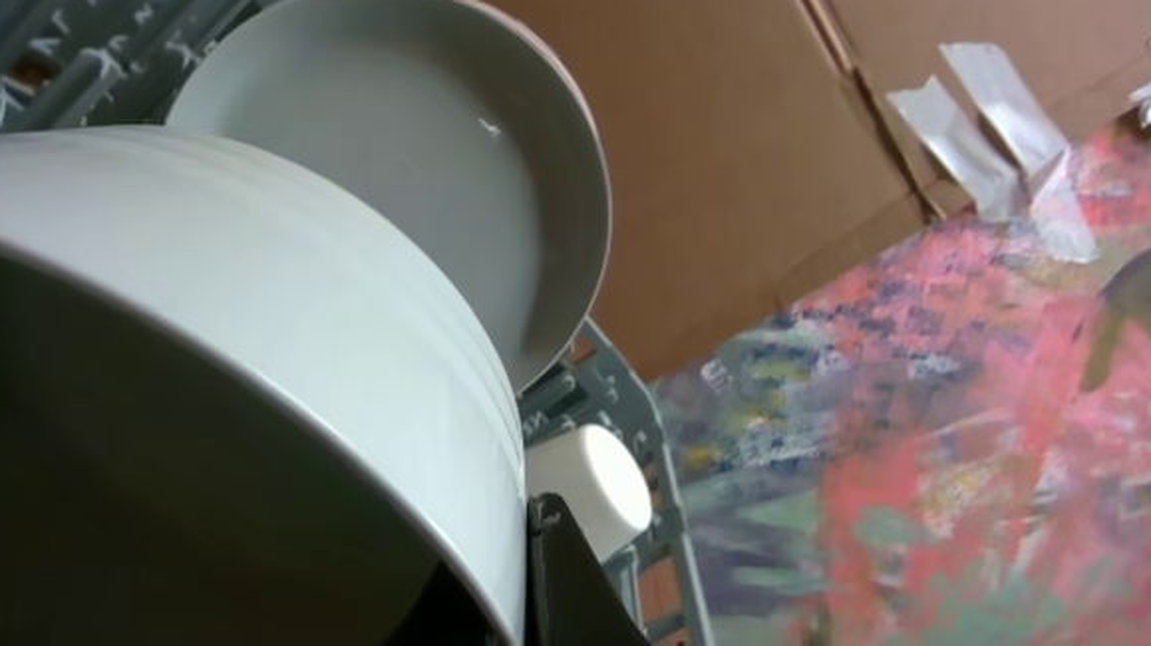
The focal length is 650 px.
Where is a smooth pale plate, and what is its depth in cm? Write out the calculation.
Location: (382, 80)
Opposite edges: (262, 12), (603, 270)
Size in the image = √((603 - 262)² + (270 - 12)²) = 428 px
Actual size ≈ 16.8 cm
Depth = focal length · actual size / size in the image = 650 · 16.8 / 428 = 25.5 cm
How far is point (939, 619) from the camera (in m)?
1.028
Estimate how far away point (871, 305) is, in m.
0.840
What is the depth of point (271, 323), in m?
0.063
